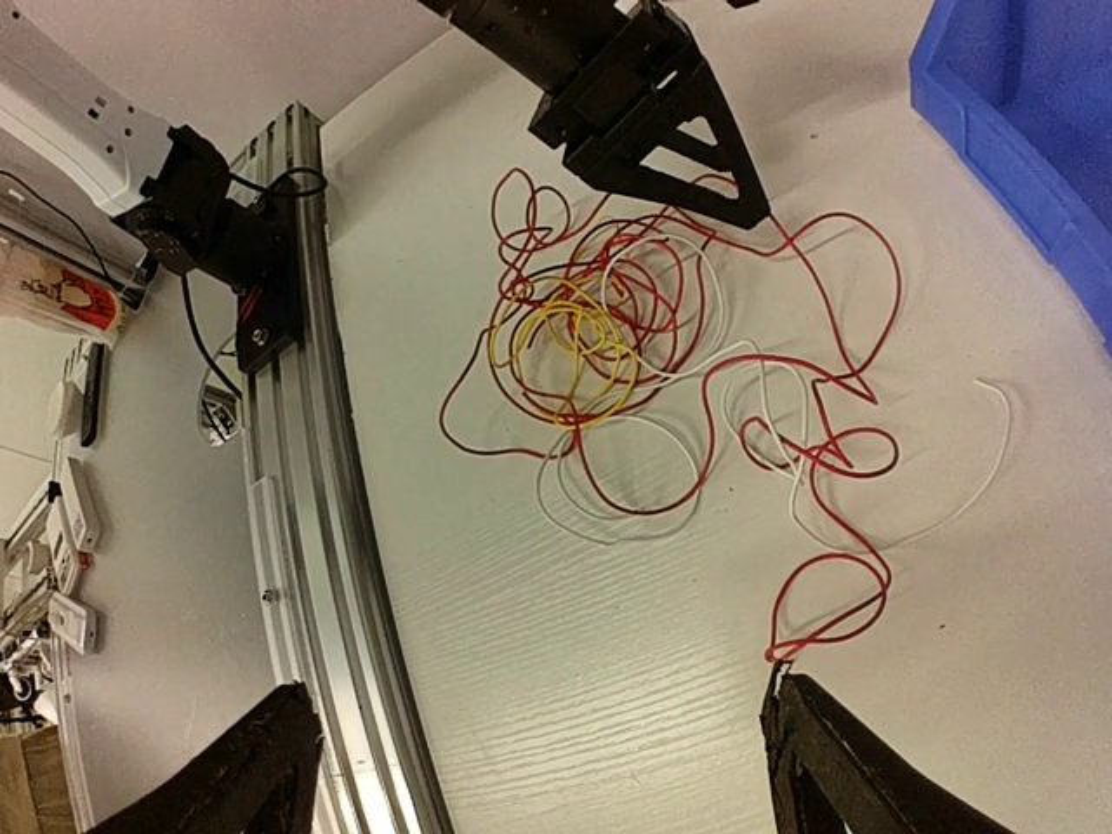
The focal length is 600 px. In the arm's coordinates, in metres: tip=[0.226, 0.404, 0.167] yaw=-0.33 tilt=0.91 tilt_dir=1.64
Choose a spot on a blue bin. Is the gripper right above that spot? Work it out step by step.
Blue bin: pixel (1010, 73)
Where the gripper would land: (718, 657)
Error right in the image ≈ 0.209 m
Error up in the image ≈ 0.253 m
Image right, in the arm's axes = (cos(yaw), sin(yaw)) = (cos(-0.33), sin(-0.33)) = (0.946, -0.324)
Image up, in the arm's axes = (-sin(yaw), cos(yaw)) = (0.324, 0.946)
Move = error right × image right + error up × image up = 0.209 × (0.946, -0.324) + 0.253 × (0.324, 0.946) = (0.280, 0.172) m
New position = tip + move = (0.226, 0.404) + (0.280, 0.172) = (0.506, 0.576) m
Distance to move = √(0.280² + 0.172²) = 0.329 m
Lined up (within 0.02 m)? 0.329 ≥ 0.02, so no
